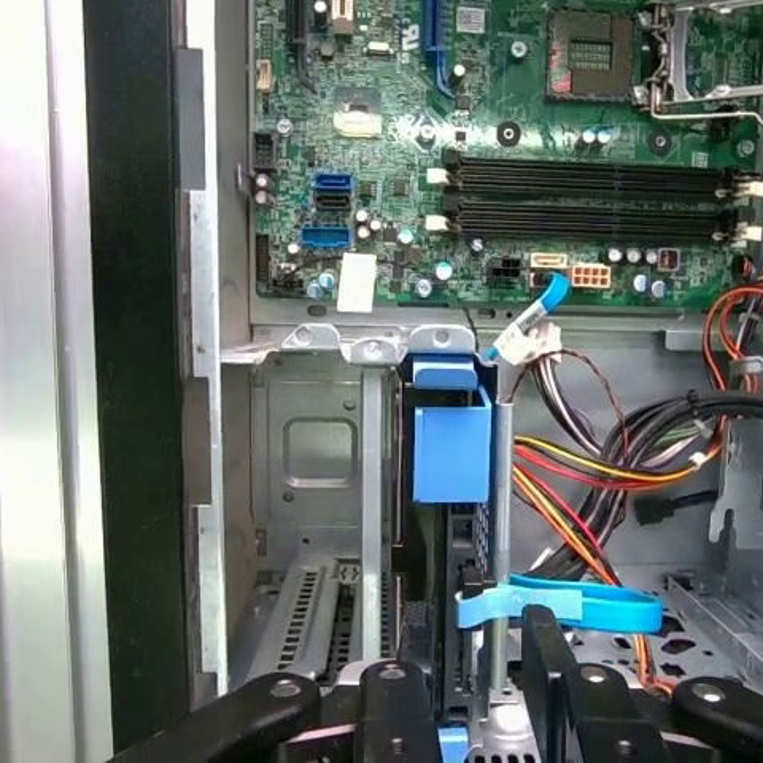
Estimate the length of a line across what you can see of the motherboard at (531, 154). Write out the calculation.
Real size ~ 24.1 cm
Edges: (253, 154), (755, 154)
Size in the image = 755 - 253 = 502 px
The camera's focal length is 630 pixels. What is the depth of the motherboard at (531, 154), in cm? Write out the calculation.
Distance = focal length * real size / size in the image = 630 * 24.1 / 502 = 30.2 cm
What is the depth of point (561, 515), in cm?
26.0
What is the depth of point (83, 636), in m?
0.33
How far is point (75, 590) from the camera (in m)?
0.32
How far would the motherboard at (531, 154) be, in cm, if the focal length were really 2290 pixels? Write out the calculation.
Distance = focal length * real size / size in the image = 2290 * 24.1 / 502 = 109.9 cm
